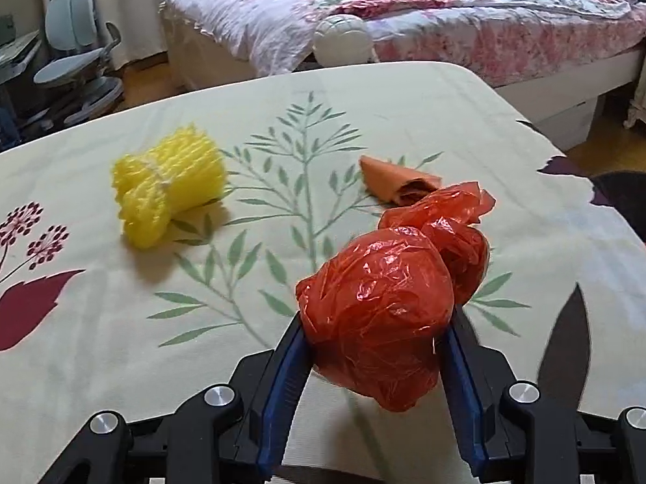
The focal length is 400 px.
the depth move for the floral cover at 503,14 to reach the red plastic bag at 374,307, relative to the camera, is closer
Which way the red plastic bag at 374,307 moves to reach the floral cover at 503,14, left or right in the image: right.
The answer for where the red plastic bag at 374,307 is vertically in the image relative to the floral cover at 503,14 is down.
